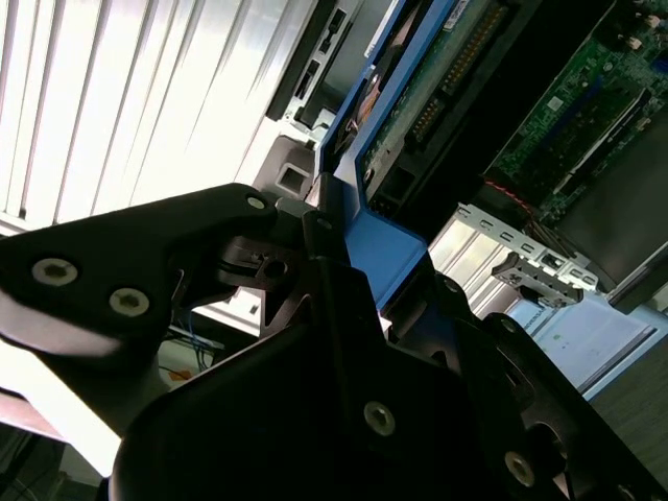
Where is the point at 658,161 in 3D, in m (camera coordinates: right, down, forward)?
(0.323, -0.086, 0.405)

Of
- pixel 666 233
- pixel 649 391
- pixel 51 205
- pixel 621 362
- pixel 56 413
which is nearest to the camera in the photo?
pixel 56 413

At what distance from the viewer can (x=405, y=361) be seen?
3.28 inches

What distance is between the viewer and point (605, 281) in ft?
1.30

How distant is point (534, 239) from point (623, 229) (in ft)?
0.45

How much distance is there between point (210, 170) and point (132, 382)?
443mm

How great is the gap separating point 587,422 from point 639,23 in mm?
437

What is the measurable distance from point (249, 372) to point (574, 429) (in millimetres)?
78

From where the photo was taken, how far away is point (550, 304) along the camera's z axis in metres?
0.42

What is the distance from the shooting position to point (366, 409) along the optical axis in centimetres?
6.8

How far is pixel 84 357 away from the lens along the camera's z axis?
0.215 ft

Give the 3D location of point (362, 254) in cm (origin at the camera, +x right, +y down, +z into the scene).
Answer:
(1.0, 0.2, 13.5)

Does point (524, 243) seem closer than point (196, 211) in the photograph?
No

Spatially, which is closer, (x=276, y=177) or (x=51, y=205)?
(x=276, y=177)

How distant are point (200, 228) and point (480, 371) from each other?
68 millimetres

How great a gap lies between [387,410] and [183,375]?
1736mm

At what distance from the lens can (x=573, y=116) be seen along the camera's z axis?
0.41m

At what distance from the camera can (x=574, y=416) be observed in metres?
0.10

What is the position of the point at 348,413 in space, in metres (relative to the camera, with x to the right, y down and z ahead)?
(0.002, 0.026, 0.065)

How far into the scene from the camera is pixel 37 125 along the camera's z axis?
0.46m

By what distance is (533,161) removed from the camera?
1.445 ft

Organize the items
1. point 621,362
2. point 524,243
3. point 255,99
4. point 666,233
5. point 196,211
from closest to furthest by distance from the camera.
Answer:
1. point 196,211
2. point 524,243
3. point 666,233
4. point 255,99
5. point 621,362
